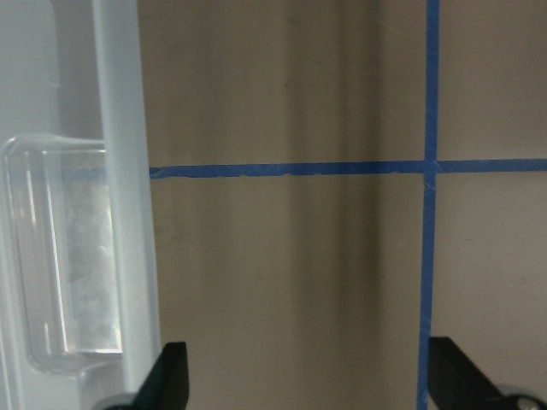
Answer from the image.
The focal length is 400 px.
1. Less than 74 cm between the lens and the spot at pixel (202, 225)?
Yes
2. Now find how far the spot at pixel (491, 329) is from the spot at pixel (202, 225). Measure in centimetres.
Approximately 26.2 cm
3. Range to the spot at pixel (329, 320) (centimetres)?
Approximately 34.1 cm
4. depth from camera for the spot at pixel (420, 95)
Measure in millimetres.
Approximately 314 mm
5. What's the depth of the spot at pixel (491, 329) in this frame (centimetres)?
Approximately 34.1 cm
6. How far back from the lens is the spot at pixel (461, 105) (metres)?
Approximately 0.314 m
